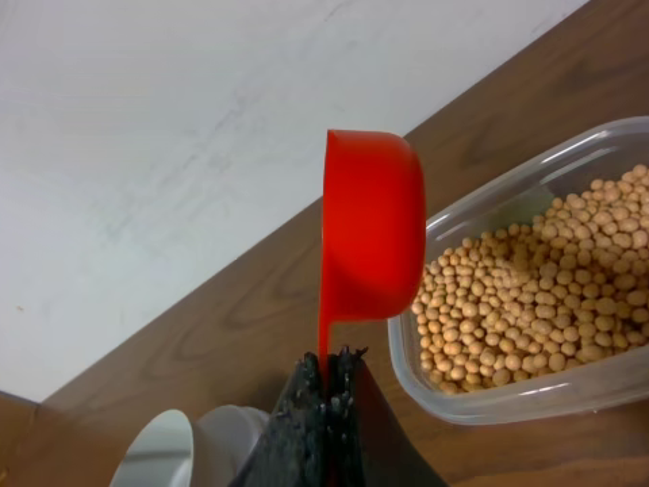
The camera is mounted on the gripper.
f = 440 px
Given pixel x=15, y=45 and pixel x=563, y=272, return the one farther from the camera.
pixel x=15, y=45
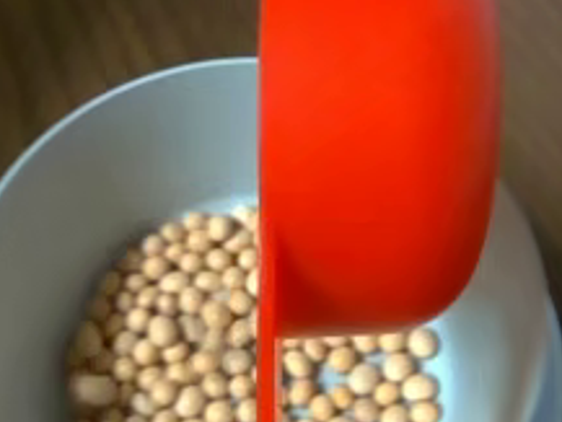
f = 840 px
Given pixel x=467, y=384 and pixel x=177, y=29, return the one farther from the camera.
pixel x=177, y=29
